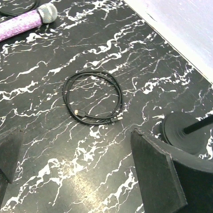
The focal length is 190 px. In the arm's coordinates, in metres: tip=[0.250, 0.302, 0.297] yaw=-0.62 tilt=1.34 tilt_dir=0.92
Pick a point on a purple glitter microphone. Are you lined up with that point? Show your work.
Purple glitter microphone: at (10, 29)
Where the gripper would land if lowered straight down: (63, 177)
Error right in the image ≈ -0.150 m
Error up in the image ≈ 0.354 m
Image right, in the arm's axes = (cos(yaw), sin(yaw)) = (cos(-0.62), sin(-0.62)) = (0.814, -0.581)
Image up, in the arm's axes = (-sin(yaw), cos(yaw)) = (0.581, 0.814)
Move = error right × image right + error up × image up = -0.150 × (0.814, -0.581) + 0.354 × (0.581, 0.814) = (0.084, 0.375) m
New position = tip + move = (0.250, 0.302) + (0.084, 0.375) = (0.334, 0.677) m
Distance to move = √(0.084² + 0.375²) = 0.384 m
Lined up (within 0.02 m)? 0.384 ≥ 0.02, so no
